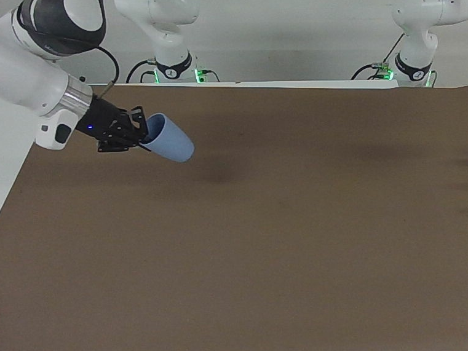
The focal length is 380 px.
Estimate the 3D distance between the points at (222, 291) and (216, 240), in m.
0.124
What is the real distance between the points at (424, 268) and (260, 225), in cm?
40.7
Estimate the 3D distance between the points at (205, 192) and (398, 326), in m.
0.567
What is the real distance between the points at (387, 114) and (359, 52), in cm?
85.2
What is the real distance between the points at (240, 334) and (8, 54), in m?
0.657
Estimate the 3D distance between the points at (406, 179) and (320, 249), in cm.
32.1
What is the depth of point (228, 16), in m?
1.729
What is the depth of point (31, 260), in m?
0.890
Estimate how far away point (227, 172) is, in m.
1.045
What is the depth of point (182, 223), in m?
0.952
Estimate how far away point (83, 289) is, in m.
0.855
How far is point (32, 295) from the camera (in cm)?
84.1
